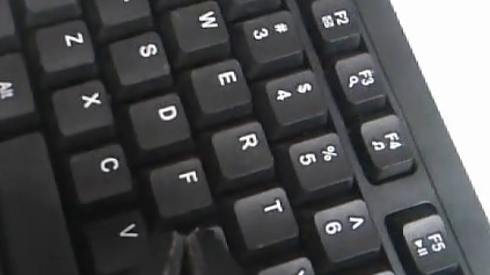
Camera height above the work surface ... 6.7 inches
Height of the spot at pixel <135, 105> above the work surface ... 0.8 inches
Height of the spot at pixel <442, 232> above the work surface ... 0.9 inches
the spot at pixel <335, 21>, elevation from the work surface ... 0.9 inches
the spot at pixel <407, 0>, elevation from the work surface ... 0.0 inches
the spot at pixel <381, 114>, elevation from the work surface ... 0.8 inches
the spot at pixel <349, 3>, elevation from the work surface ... 0.9 inches
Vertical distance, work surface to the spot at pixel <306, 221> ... 0.8 inches
